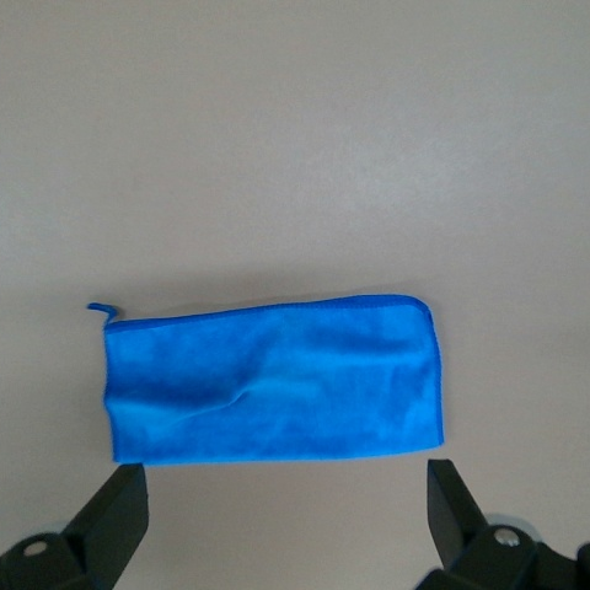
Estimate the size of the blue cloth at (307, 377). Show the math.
True span ≈ 28.7 cm
Edges: (106, 384), (439, 374)
Span in pixels = √((439 - 106)² + (384 - 374)²) = 333 px
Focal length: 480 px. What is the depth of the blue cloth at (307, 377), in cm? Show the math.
Depth = focal length × true span / span in pixels = 480 × 28.7 / 333 = 41.4 cm
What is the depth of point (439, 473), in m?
0.137
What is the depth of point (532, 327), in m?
0.408
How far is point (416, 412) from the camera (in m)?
0.414
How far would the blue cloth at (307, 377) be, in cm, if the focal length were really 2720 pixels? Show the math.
Depth = focal length × true span / span in pixels = 2720 × 28.7 / 333 = 234.4 cm
